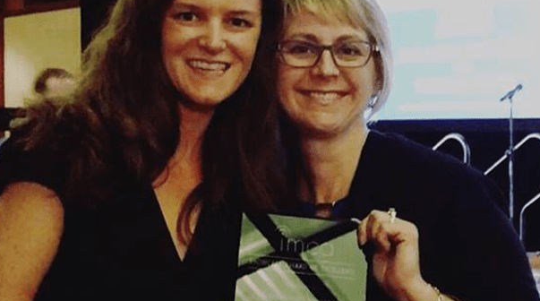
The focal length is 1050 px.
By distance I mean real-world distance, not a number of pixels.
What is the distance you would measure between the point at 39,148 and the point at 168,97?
0.20m

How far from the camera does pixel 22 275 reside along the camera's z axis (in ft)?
4.36

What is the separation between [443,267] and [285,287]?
23 centimetres

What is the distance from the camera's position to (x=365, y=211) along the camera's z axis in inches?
57.9

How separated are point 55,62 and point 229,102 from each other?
394 inches

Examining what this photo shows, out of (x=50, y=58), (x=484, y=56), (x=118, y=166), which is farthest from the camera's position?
(x=50, y=58)

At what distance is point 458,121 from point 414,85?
0.37 metres

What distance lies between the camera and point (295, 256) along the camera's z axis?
1353 millimetres

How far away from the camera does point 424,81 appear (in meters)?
6.59

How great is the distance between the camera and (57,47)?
1123 centimetres

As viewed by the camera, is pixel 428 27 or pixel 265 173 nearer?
pixel 265 173

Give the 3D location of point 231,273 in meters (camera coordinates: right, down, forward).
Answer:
(-0.05, 0.16, 1.38)

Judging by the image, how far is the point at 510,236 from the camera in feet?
4.77

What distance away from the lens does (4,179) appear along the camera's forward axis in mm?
1362

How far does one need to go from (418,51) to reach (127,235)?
536cm

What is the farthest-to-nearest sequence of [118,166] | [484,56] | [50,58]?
[50,58]
[484,56]
[118,166]

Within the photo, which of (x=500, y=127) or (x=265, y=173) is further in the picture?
(x=500, y=127)

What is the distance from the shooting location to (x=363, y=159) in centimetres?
152

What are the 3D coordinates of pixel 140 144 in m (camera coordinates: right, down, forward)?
(-0.17, -0.01, 1.42)

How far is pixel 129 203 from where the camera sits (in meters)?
1.39

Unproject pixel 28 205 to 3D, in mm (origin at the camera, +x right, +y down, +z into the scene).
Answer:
(-309, 70, 1338)

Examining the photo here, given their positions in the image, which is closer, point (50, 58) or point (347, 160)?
point (347, 160)

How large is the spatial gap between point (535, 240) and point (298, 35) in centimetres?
560
